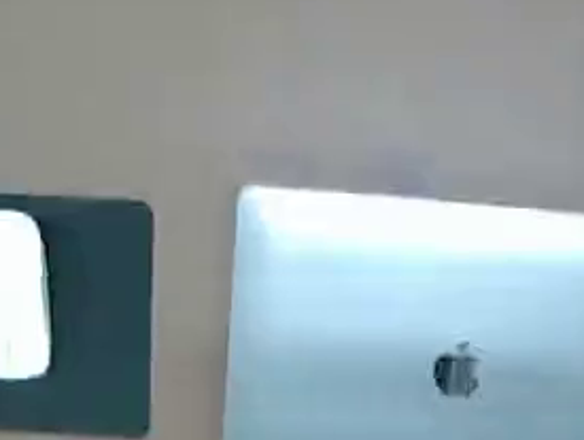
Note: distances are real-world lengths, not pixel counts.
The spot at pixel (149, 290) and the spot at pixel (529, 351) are 259 millimetres apart.
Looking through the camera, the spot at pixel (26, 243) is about 566 millimetres away.
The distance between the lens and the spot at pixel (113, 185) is 576 millimetres.
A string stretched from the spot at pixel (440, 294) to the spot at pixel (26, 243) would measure 272 millimetres.
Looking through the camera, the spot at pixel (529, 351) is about 522 millimetres away.
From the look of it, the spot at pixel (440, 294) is 531 millimetres from the camera.
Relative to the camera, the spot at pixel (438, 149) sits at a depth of 543 millimetres.
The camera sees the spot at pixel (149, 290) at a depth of 572 millimetres.
